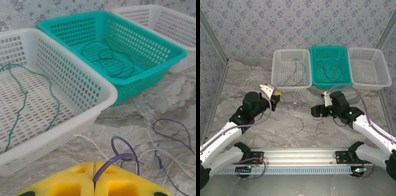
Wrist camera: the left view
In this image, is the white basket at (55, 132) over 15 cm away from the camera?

Yep.

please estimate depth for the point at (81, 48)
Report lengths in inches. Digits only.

25.7

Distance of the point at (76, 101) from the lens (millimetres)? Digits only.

425

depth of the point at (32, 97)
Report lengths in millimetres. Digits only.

449

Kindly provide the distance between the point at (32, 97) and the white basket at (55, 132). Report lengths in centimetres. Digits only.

22.0

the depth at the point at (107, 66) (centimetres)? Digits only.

58.7

